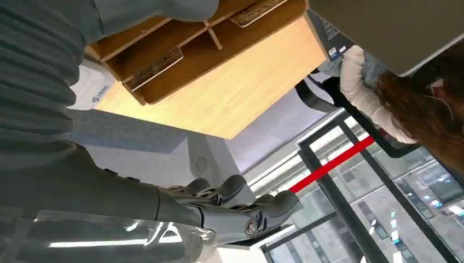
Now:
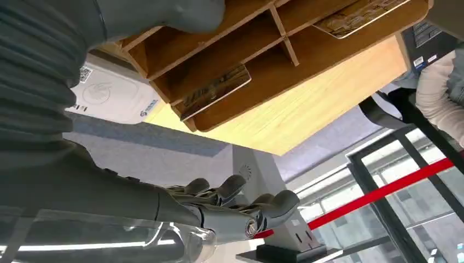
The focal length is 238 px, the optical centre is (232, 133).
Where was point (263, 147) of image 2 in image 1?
[214, 132]
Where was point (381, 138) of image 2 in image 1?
[325, 125]
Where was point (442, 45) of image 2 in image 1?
[348, 38]
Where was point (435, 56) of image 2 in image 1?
[344, 47]
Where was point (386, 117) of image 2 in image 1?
[320, 102]
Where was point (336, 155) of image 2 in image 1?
[288, 143]
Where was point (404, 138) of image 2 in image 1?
[343, 124]
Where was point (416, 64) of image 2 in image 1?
[331, 53]
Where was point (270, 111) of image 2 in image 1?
[215, 96]
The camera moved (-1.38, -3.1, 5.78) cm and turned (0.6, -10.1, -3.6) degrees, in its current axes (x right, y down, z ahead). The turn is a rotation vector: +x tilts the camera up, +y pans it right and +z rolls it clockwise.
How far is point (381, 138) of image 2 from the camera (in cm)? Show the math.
In image 1: (325, 125)
Lens distortion: small
Corrected for the turn = (325, 125) rotated by (-0.6, 10.1, 3.6) degrees = (378, 135)
Shift in x = 378 − 381 = -3 px, too small to triangulate
Depth ≈ 260.6 cm
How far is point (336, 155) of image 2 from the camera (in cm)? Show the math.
In image 1: (288, 143)
Lens distortion: small
Corrected for the turn = (288, 143) rotated by (-0.6, 10.1, 3.6) degrees = (334, 151)
Shift in y = 151 − 155 = -4 px, too small to triangulate
Depth ≈ 274.3 cm
